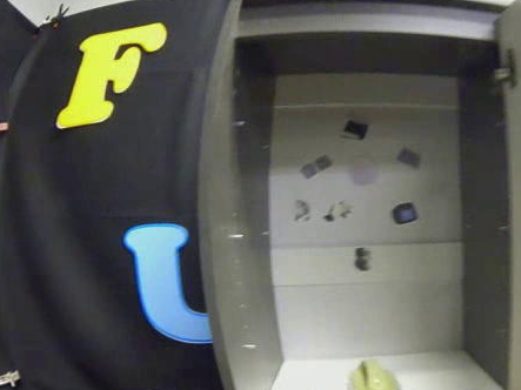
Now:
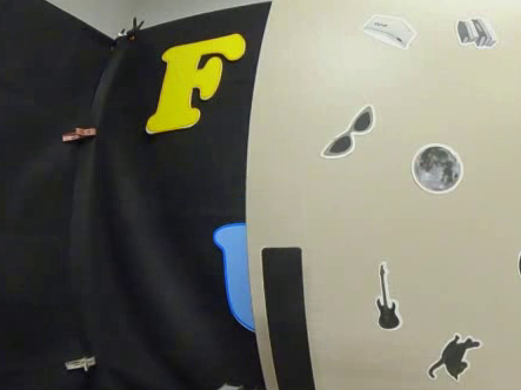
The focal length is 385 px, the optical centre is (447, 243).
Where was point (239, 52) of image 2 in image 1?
[158, 42]
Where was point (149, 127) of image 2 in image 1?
[60, 121]
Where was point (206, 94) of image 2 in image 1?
[120, 87]
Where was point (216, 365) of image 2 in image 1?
[137, 376]
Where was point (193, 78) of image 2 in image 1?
[109, 69]
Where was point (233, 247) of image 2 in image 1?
[146, 249]
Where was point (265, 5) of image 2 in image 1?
out of view
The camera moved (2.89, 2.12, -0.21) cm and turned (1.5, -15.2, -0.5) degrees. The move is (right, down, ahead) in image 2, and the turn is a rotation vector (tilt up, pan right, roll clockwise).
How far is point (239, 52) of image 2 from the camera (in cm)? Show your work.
Match in image 1: (158, 42)
Lens distortion: too large to triangulate
Estimated depth ≈ 74.4 cm
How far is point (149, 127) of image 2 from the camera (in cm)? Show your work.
Match in image 1: (60, 121)
Lens distortion: too large to triangulate
Estimated depth ≈ 72.1 cm
